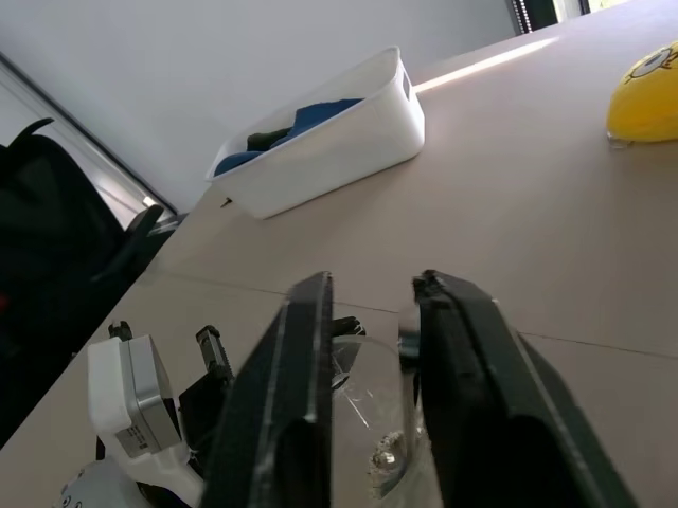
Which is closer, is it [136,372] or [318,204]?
[136,372]

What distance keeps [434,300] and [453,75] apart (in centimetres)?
50.2

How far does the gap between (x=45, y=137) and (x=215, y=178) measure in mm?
626

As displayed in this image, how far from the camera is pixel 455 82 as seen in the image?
19.56 inches

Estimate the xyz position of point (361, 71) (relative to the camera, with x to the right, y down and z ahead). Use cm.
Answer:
(3.1, -20.7, 47.1)

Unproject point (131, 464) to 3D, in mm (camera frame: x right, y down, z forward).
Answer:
(-83, 86, 170)

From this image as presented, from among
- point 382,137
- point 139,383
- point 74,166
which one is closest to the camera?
point 139,383

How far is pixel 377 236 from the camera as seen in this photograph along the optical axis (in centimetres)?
39.7

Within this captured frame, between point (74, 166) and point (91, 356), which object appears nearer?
point (91, 356)

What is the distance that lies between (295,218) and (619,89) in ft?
1.11

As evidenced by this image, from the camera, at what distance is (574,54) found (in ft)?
1.32

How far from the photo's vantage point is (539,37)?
453mm

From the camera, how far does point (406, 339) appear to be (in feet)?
0.27

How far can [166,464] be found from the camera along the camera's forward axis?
0.17 m

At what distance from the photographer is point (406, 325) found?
8.2cm

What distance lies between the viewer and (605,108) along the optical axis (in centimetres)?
33.3

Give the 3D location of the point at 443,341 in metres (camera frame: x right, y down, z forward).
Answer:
(0.018, 0.014, 0.069)

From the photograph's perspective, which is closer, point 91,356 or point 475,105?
point 91,356

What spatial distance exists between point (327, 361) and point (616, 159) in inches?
12.72

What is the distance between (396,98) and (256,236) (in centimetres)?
24.7

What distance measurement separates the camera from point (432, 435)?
2.90 inches

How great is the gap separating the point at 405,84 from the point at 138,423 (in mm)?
373

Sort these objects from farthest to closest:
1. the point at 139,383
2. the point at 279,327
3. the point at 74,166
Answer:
the point at 74,166 → the point at 139,383 → the point at 279,327
